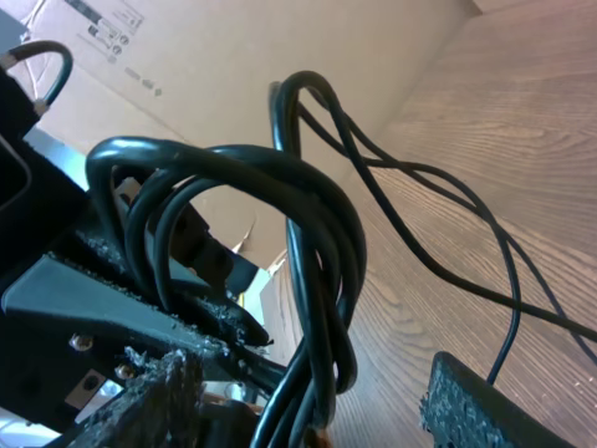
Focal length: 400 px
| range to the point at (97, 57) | 81.7 centimeters. |
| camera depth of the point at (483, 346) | 39.6 centimeters. |
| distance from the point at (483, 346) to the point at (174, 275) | 36.9 centimeters. |
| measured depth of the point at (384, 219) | 70.6 centimeters. |
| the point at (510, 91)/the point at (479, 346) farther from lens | The point at (510, 91). |
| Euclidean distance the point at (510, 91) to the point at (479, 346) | 41.4 centimeters. |
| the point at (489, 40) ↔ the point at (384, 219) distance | 41.4 centimeters. |
